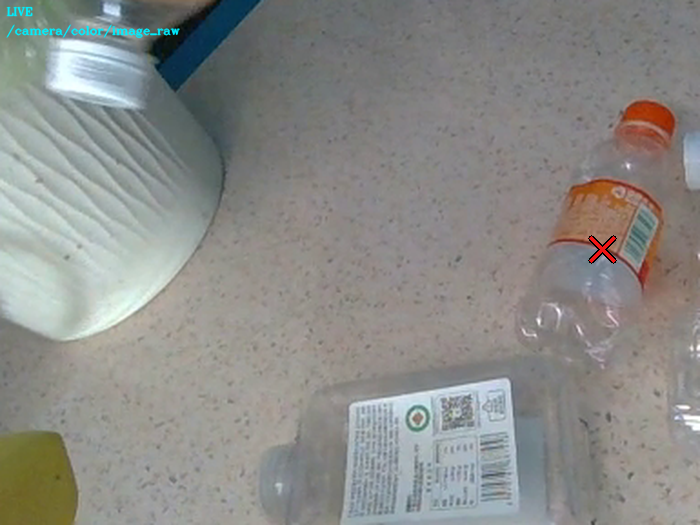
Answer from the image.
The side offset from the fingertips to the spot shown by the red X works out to 4 inches to the right.
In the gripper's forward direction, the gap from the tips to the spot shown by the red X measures 9 inches.
